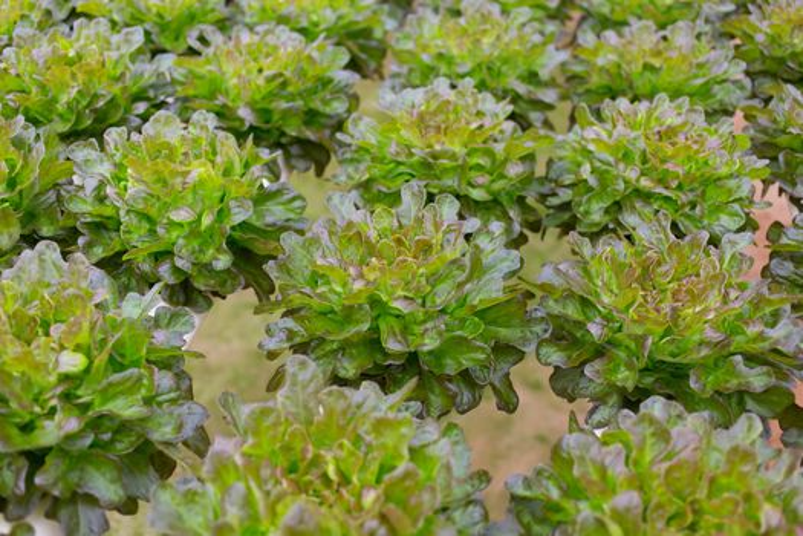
<question>please estimate depth for the hydroponic vegetable at (406,300)
(in m) Leave out the unit.</question>
<answer>1.21</answer>
